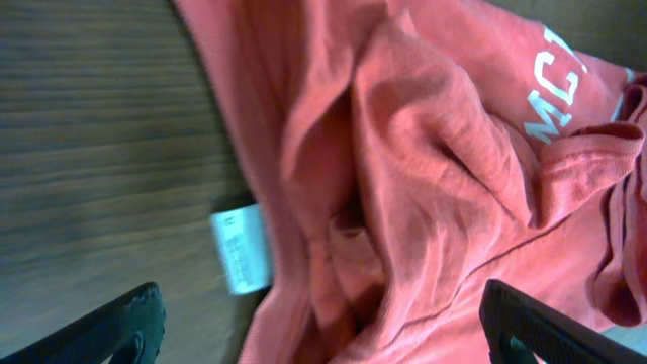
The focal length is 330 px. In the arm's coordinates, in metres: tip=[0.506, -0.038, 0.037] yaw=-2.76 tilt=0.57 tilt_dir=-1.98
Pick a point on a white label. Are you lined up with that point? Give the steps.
White label: at (241, 248)
Going straight down, the gripper lands at: (279, 258)
Error right in the picture ≈ -0.015 m
Error up in the picture ≈ 0.005 m
Picture right, in the arm's axes = (cos(yaw), sin(yaw)) = (cos(-2.76), sin(-2.76)) = (-0.928, -0.372)
Picture up, in the arm's axes = (-sin(yaw), cos(yaw)) = (0.372, -0.928)
Move = error right × picture right + error up × picture up = -0.015 × (-0.928, -0.372) + 0.005 × (0.372, -0.928) = (0.016, 0.001) m
New position = tip + move = (0.506, -0.038) + (0.016, 0.001) = (0.522, -0.037) m
Length of the move = √(0.016² + 0.001²) = 0.016 m
Lined up (within 0.02 m)? 0.016 < 0.02, so yes
